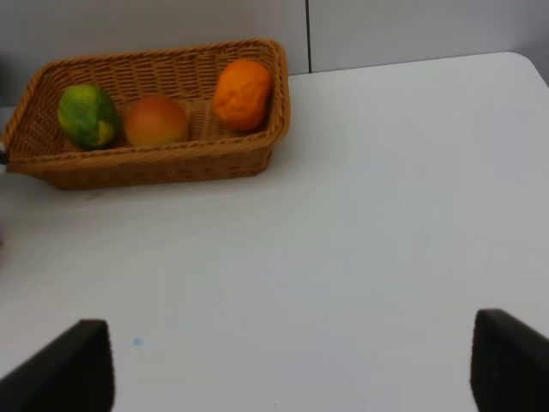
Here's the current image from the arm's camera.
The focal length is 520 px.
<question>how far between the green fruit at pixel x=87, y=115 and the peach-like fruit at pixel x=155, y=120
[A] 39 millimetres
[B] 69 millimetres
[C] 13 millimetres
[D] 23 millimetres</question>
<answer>[B] 69 millimetres</answer>
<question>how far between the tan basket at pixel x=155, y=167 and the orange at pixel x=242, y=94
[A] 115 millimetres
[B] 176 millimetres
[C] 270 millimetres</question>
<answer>[A] 115 millimetres</answer>
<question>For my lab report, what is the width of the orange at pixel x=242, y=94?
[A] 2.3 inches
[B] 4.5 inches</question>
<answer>[A] 2.3 inches</answer>
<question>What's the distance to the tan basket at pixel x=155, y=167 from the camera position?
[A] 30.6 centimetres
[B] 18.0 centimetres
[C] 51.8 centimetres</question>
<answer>[C] 51.8 centimetres</answer>
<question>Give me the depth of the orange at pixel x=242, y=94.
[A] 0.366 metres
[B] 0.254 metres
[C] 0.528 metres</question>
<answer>[C] 0.528 metres</answer>
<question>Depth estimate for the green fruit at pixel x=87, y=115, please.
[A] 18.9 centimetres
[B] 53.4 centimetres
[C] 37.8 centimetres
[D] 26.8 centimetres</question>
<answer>[B] 53.4 centimetres</answer>
